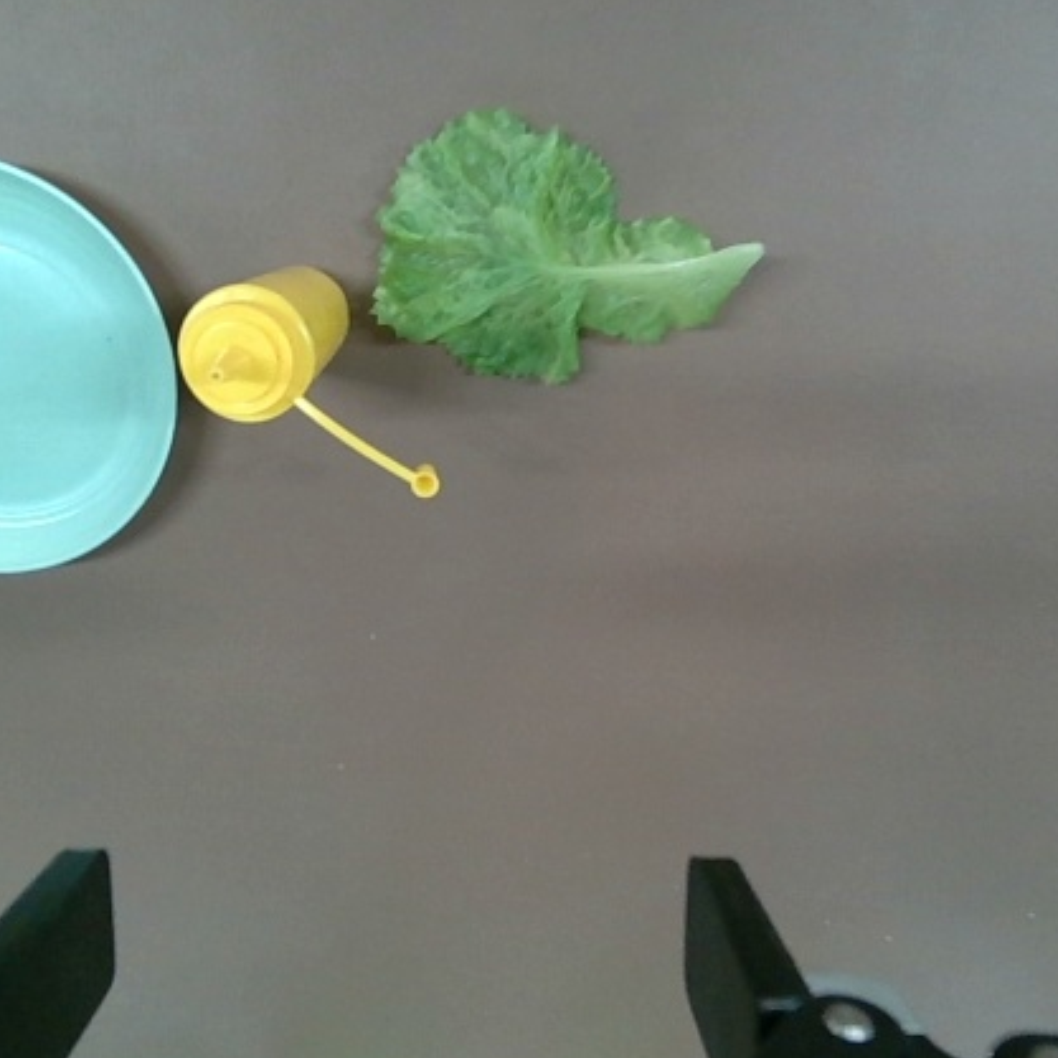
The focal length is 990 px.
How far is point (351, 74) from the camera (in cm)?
44.0
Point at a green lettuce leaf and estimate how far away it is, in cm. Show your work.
Location: (508, 249)
Edges: (394, 185), (662, 336)
Size in the image = sqrt((662 - 394)^2 + (336 - 185)^2) = 308 px
Physical size ≈ 14.1 cm
Depth = focal length * physical size / size in the image = 990 * 14.1 / 308 = 45.3 cm
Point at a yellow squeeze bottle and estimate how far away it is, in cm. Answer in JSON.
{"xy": [260, 338], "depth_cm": 33.0}
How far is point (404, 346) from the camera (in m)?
0.480
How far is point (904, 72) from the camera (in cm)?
43.8
